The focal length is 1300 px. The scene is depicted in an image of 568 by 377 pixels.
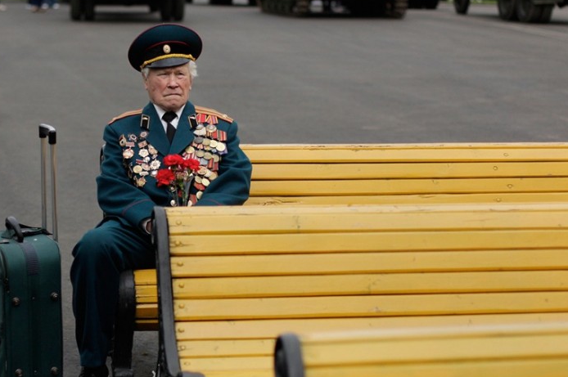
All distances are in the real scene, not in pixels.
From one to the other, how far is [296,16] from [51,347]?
26232mm

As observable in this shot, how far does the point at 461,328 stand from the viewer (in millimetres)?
3083

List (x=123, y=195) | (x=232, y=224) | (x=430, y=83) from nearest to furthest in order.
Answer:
(x=232, y=224)
(x=123, y=195)
(x=430, y=83)

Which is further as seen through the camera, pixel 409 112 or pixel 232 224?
pixel 409 112

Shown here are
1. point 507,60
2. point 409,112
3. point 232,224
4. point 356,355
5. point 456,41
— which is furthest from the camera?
point 456,41

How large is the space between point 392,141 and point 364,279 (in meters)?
7.53

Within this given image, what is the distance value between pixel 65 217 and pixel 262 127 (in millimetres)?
4468

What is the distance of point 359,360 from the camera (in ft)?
9.77

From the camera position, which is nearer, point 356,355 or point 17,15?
point 356,355

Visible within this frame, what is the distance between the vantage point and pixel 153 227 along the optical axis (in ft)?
15.6

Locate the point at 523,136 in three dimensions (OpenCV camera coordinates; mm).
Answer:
(2259, -489, 12443)

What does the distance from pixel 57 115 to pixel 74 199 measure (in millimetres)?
4381

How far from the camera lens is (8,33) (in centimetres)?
2429

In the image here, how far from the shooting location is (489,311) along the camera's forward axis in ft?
14.6

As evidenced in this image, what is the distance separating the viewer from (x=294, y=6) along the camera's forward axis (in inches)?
1218

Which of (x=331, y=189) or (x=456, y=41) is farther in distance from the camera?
(x=456, y=41)

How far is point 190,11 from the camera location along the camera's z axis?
109ft

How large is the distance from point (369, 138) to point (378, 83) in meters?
4.55

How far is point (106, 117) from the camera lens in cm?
1331

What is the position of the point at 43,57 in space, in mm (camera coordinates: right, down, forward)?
(-3663, -1999, 19597)

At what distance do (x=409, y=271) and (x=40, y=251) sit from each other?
149 centimetres

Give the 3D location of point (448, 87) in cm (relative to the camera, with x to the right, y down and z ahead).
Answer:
(206, -127, 1640)

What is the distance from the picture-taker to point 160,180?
5.36 meters
